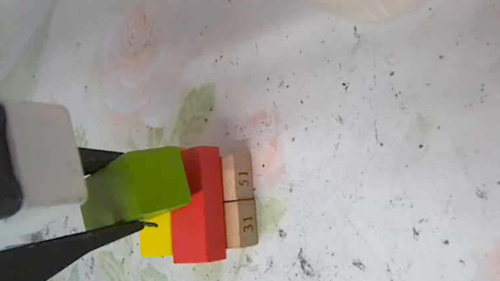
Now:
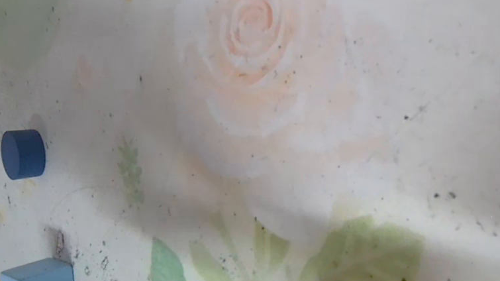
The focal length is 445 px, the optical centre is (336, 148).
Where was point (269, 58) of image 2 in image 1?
[147, 39]
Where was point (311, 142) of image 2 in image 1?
[168, 69]
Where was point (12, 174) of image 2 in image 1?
hidden
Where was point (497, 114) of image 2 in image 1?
[230, 14]
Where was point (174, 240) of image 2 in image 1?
hidden
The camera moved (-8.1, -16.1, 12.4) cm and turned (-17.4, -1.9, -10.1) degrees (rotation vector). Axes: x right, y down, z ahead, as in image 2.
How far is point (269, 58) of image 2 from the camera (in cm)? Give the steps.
Match in image 1: (147, 39)
Lens distortion: small, but non-square pixels can throw off triangulation
Depth by eye ≈ 16.9 cm
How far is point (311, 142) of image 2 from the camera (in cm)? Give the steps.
Match in image 1: (168, 69)
Lens distortion: small
Corrected for the turn = (168, 69) rotated by (17.4, 1.9, 10.1) degrees = (197, -112)
Disparity in y = -112 − 142 = -254 px
Pixels from centre = -112 − 148 = -260 px
Depth = (focal length × move down − pixels from centre × move ahead) / disparity = (445 × (-16.1) − (-260) × 12.4) / (-254) = (-7164.5 − (-3224)) / (-254) = -3940.5 / (-254) = 15.5 cm
